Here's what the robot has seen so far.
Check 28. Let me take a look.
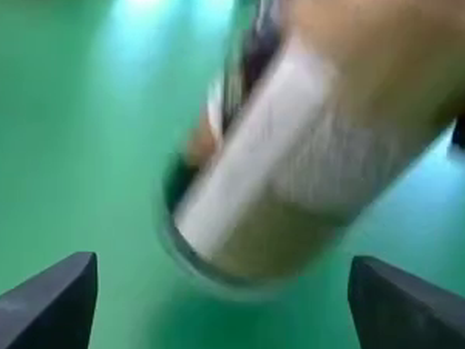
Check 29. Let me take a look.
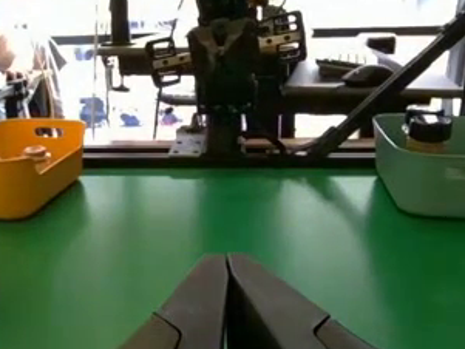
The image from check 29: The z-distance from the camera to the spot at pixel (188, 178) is 27.8 inches.
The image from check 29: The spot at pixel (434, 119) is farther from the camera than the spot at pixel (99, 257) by 6.4 inches.
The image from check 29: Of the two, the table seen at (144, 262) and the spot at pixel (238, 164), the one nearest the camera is the table seen at (144, 262).
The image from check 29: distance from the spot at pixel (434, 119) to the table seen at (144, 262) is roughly 15.9 inches
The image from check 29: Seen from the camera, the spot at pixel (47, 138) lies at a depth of 28.8 inches.
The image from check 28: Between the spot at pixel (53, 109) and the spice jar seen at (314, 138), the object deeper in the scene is the spot at pixel (53, 109).
